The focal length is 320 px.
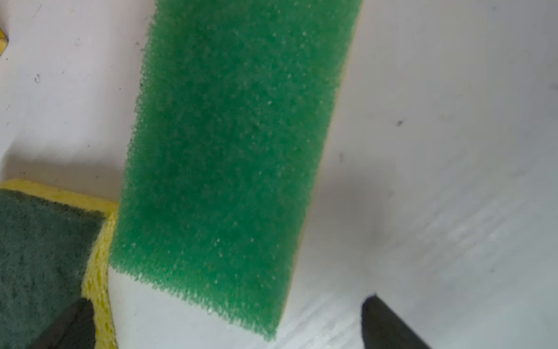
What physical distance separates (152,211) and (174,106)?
37mm

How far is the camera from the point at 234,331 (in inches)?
5.45

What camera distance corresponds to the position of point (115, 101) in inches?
5.07

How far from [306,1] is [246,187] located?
58 mm

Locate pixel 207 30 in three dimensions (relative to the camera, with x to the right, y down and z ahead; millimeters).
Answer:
(-24, -45, 100)

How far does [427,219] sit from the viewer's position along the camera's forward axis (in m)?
0.12

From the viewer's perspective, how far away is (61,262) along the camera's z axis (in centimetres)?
11.9

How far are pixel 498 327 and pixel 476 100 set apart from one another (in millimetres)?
70

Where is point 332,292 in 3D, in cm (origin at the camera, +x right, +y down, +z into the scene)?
(1.9, 4.1, 13.1)

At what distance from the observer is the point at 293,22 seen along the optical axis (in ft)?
0.32

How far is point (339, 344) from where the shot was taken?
13.4 cm

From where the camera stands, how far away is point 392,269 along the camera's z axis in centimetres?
12.7

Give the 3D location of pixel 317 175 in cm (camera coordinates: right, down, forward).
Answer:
(1.3, 0.0, 12.5)

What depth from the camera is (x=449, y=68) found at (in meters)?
0.11

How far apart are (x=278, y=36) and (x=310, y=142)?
33mm

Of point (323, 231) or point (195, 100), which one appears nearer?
point (195, 100)

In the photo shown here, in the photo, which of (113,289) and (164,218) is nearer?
(164,218)

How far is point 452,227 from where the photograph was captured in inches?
4.77

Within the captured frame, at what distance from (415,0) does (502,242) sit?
0.08 m

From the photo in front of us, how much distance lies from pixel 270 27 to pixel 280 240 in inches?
2.52

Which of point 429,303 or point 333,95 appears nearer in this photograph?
point 333,95
